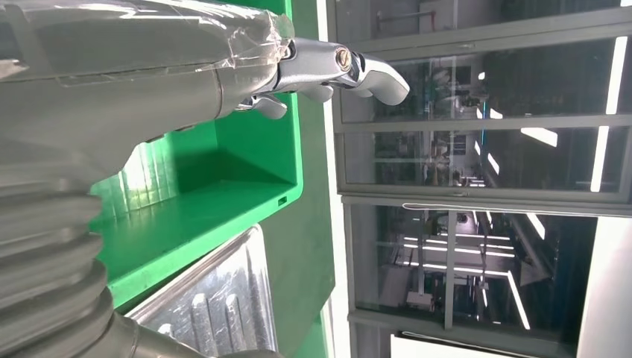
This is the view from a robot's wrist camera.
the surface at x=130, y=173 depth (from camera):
29.3 cm
